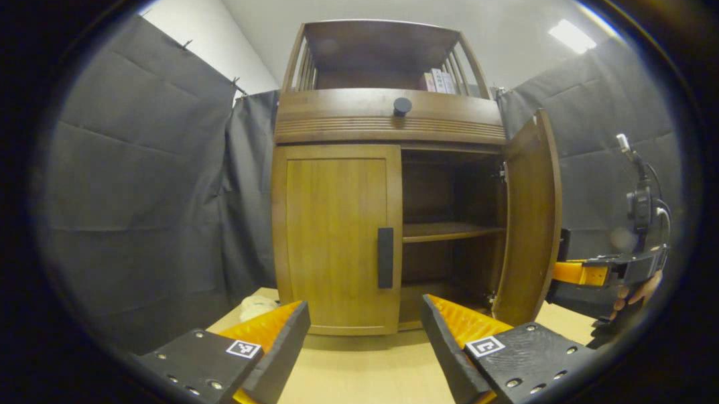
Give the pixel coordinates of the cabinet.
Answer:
[392, 175]

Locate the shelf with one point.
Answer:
(442, 232)

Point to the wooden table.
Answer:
(364,376)

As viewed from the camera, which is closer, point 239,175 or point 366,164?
point 366,164

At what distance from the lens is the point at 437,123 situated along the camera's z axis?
11.0 cm

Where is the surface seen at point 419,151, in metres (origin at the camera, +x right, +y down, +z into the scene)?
(0.034, -0.033, 0.115)

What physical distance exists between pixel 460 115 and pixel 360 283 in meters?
0.124

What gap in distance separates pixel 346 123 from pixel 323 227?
0.203 ft

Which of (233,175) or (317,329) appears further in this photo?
(233,175)

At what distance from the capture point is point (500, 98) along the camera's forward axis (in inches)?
9.40

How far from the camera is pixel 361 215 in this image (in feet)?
0.345

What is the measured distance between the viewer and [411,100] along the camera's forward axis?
110 millimetres

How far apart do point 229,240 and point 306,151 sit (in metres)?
0.315

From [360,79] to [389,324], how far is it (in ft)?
0.916

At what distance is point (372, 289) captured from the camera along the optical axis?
105 millimetres

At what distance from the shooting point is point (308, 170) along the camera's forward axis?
10.4 cm

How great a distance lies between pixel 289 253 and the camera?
0.103 m

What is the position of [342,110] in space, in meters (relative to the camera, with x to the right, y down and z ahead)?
(-0.009, -0.056, 0.106)

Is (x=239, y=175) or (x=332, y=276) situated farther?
(x=239, y=175)

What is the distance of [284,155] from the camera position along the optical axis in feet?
0.338
